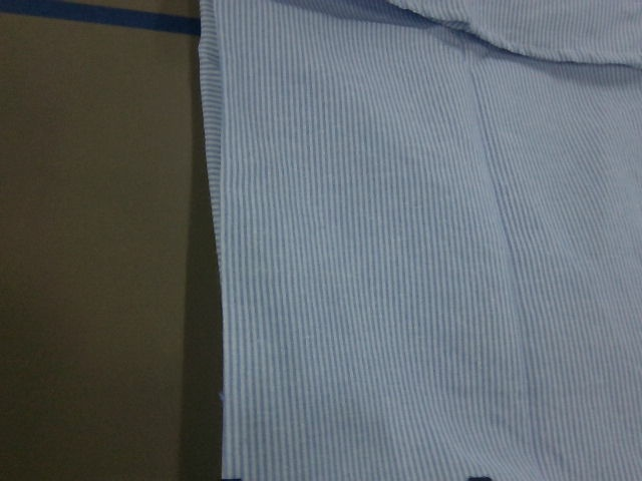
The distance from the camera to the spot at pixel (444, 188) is 217 millimeters.
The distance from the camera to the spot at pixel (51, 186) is 191 millimeters.
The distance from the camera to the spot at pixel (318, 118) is 215 millimeters.
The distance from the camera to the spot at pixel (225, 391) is 175 millimeters.
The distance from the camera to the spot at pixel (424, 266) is 207 millimeters.
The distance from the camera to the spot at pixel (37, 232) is 184 millimeters.
